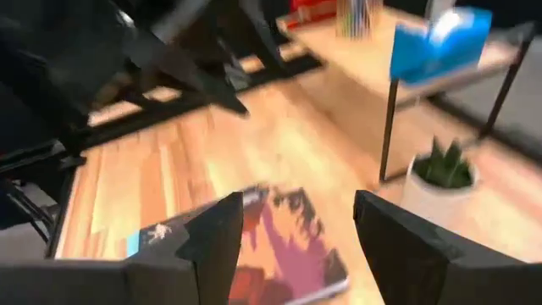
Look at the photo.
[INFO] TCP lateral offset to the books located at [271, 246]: Left: 12mm
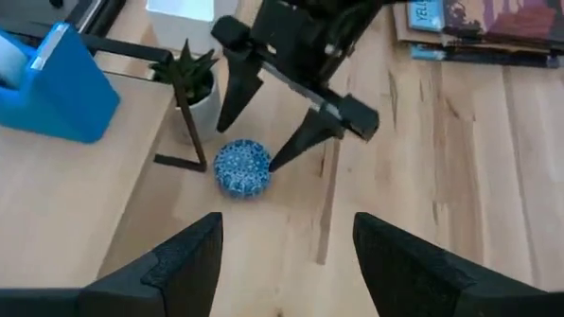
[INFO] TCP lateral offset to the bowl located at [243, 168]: Left: 32mm
